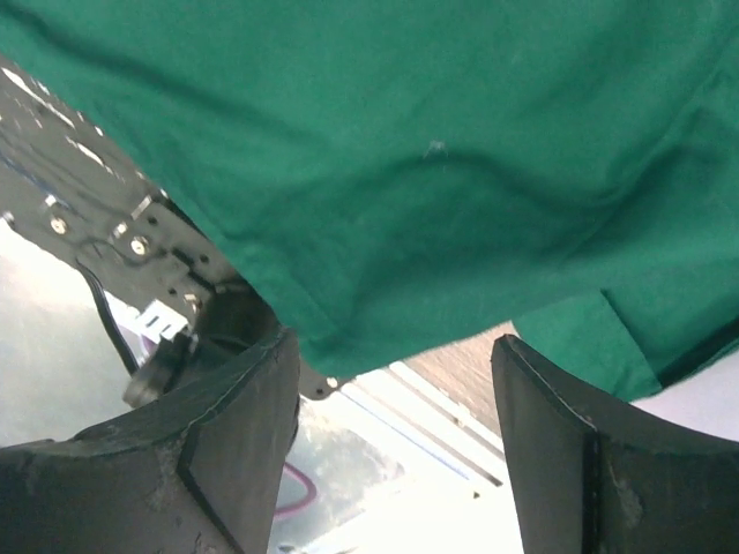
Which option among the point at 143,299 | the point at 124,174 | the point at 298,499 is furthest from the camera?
the point at 298,499

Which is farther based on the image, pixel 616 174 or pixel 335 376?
pixel 335 376

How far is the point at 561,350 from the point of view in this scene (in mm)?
390

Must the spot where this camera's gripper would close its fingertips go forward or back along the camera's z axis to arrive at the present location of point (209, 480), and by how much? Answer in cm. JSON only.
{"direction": "back", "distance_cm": 6.7}

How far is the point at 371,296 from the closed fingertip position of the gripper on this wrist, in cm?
20.1

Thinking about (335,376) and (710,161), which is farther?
(335,376)

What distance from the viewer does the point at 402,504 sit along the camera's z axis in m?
0.521

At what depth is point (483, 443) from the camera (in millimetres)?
455

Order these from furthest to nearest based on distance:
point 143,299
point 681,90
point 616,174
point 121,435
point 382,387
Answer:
1. point 382,387
2. point 143,299
3. point 616,174
4. point 681,90
5. point 121,435

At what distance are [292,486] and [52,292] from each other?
0.932 ft

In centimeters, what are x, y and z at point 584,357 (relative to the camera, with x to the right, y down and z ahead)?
(17.4, 6.5, 39.1)

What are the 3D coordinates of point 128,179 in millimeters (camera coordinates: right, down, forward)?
(-152, -62, 328)

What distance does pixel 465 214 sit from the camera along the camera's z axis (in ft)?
1.051

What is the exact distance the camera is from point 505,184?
1.012 feet

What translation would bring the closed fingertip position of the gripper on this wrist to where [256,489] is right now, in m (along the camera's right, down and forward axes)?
(-0.032, 0.026, -0.041)

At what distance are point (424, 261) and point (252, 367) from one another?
0.771 ft

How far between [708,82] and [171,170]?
32.2 cm

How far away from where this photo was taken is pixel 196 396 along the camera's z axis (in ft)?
0.314

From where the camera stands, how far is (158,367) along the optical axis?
0.841 ft

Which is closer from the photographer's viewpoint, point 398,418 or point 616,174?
point 616,174

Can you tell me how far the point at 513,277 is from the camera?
318 mm

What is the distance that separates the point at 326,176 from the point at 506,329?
0.182m

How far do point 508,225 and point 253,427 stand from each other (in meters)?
0.250

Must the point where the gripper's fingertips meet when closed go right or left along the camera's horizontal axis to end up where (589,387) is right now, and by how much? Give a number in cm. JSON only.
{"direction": "right", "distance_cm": 3.5}

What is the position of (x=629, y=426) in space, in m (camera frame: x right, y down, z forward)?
(0.040, 0.023, 0.073)

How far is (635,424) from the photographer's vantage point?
0.245 ft

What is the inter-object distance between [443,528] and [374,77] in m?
0.457
